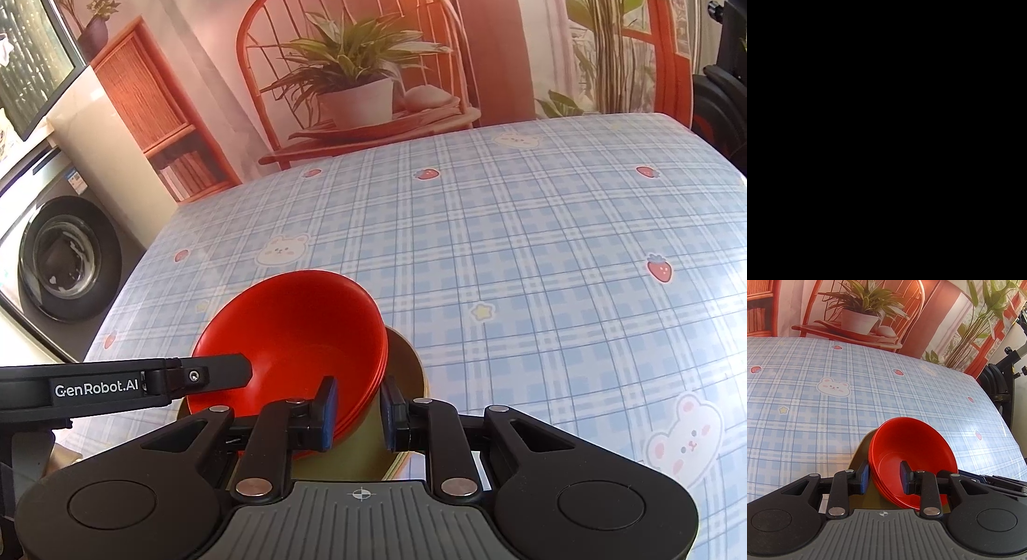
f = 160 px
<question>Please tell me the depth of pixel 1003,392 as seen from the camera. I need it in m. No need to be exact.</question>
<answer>0.72</answer>
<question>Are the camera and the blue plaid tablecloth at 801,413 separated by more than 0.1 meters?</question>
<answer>Yes.</answer>
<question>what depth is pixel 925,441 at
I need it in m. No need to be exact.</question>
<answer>0.20</answer>
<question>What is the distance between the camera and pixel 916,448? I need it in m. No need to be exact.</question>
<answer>0.20</answer>
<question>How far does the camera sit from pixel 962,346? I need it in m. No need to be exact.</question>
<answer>0.64</answer>
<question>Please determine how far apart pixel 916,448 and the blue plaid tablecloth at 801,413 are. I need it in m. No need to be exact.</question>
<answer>0.18</answer>
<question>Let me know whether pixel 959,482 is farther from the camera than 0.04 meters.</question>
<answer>Yes.</answer>
